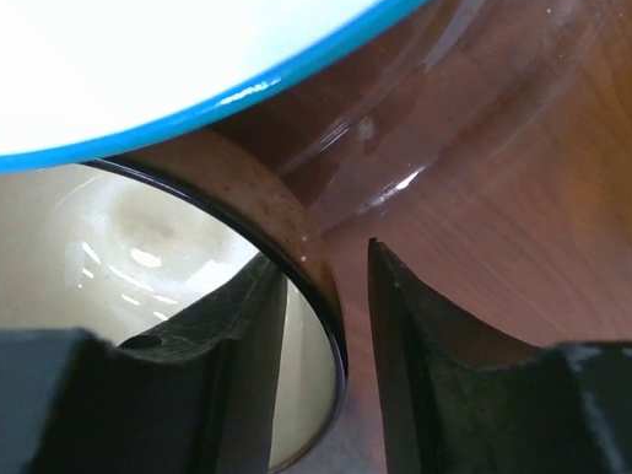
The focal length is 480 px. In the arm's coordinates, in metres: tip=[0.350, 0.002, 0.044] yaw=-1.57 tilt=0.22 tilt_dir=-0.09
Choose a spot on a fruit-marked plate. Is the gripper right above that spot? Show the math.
Fruit-marked plate: at (106, 20)
Spot straight below the gripper: (325, 248)
Offset right in the picture ~ -0.025 m
Offset up in the picture ~ 0.087 m
Picture right, in the arm's axes = (cos(yaw), sin(yaw)) = (cos(-1.57), sin(-1.57)) = (0.001, -1.000)
Picture up, in the arm's axes = (-sin(yaw), cos(yaw)) = (1.000, 0.001)
Move = offset right * picture right + offset up * picture up = -0.025 * (0.001, -1.000) + 0.087 * (1.000, 0.001) = (0.087, 0.025) m
Goal = tip + move = (0.350, 0.002) + (0.087, 0.025) = (0.437, 0.027) m
Distance to move = sqrt(0.087**2 + 0.025**2) = 0.091 m
Lined up (within 0.02 m)? 0.091 >= 0.02, so no
